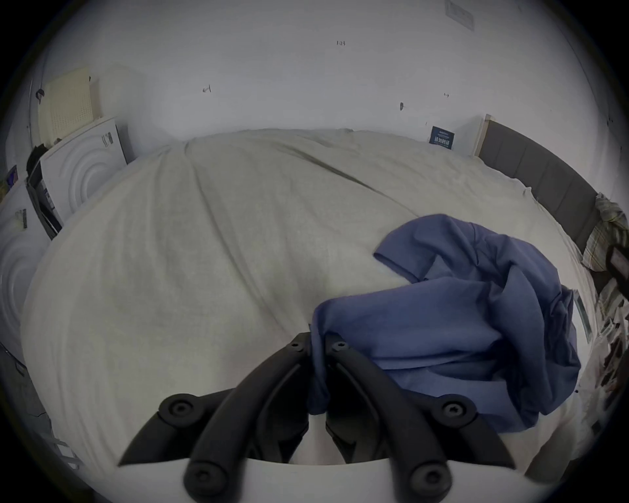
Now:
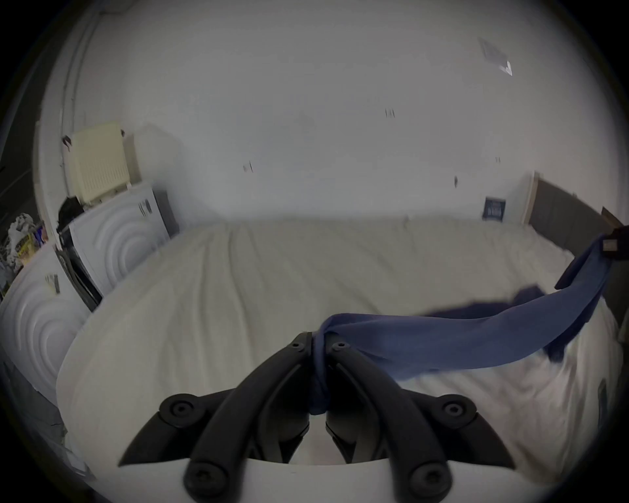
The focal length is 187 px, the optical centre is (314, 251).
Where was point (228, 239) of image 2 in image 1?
[184, 145]
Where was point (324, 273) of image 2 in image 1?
[267, 144]
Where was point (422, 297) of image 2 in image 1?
[355, 155]
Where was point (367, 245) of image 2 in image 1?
[309, 135]
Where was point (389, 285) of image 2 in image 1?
[324, 149]
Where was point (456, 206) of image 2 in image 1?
[402, 128]
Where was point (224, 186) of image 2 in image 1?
[183, 108]
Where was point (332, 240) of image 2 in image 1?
[278, 133]
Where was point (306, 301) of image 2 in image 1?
[248, 155]
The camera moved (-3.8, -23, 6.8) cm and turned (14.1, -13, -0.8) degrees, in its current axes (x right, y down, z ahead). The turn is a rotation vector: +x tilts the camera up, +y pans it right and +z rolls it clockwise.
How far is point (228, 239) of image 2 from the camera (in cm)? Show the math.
Match in image 1: (184, 145)
Lens distortion: too large to triangulate
Depth by eye ~ 68.1 cm
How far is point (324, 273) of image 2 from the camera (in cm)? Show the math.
Match in image 1: (267, 144)
Lens distortion: too large to triangulate
Depth by eye ~ 46.0 cm
